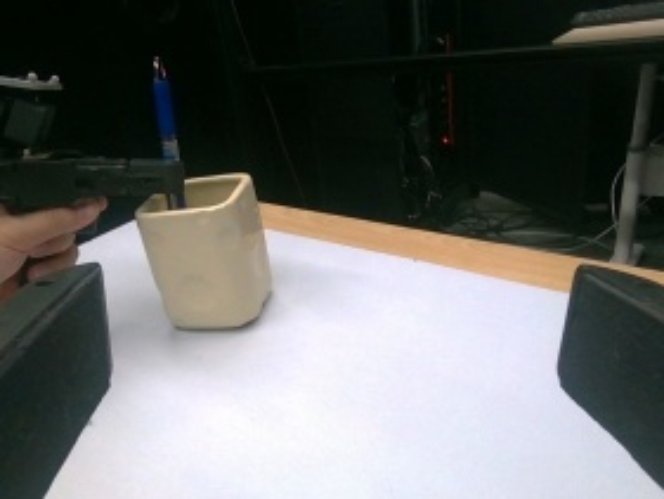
Question: Is it pixel column 573, row 457 or the cup at column 204, row 254 that's closer to the camera?
A: the cup at column 204, row 254
B: pixel column 573, row 457
Answer: B

Question: For this image, determine the depth of pixel column 230, row 457.
A: 295 millimetres
B: 84 millimetres
C: 194 millimetres
D: 127 millimetres
Answer: A

Question: Estimate the camera's range to pixel column 289, row 138.
A: 1601 millimetres
B: 7189 millimetres
C: 3393 millimetres
D: 15231 millimetres
Answer: A

Question: Find the distance between pixel column 36, row 493 and the camera.
A: 231 millimetres
B: 66 millimetres
C: 124 millimetres
Answer: B

Question: Pixel column 43, row 8 — depth?
A: 1632 millimetres
B: 697 millimetres
C: 2497 millimetres
D: 1067 millimetres
Answer: D

Question: I'm wondering how far pixel column 36, row 493 is from the cup at column 204, row 254.
A: 155 millimetres
B: 319 millimetres
C: 37 millimetres
D: 76 millimetres
Answer: B

